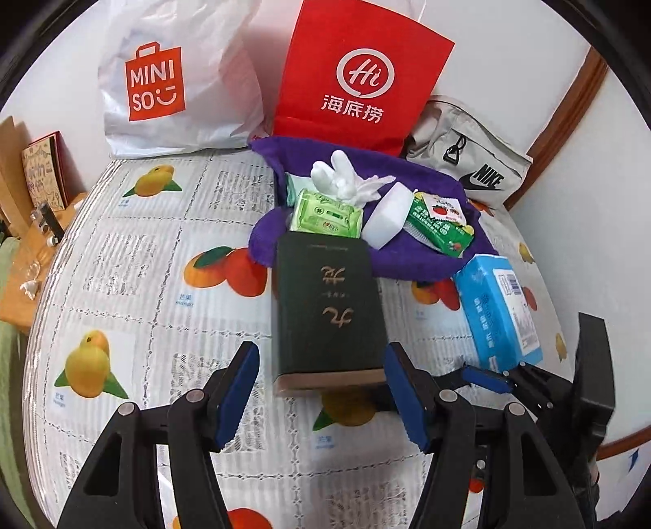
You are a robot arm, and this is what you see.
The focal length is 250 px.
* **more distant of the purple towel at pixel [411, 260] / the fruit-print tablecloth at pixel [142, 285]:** The purple towel
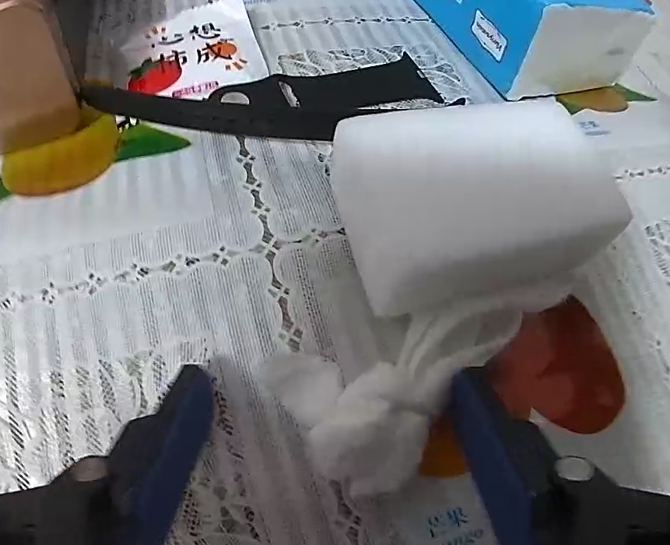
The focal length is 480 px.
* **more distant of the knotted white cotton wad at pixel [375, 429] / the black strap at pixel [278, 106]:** The black strap
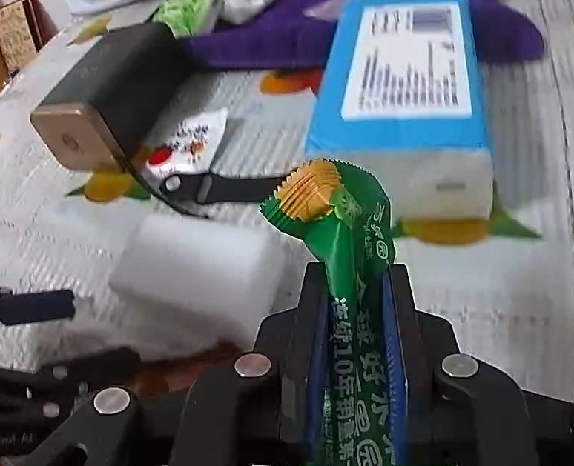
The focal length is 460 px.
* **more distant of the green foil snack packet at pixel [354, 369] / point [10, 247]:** Point [10, 247]
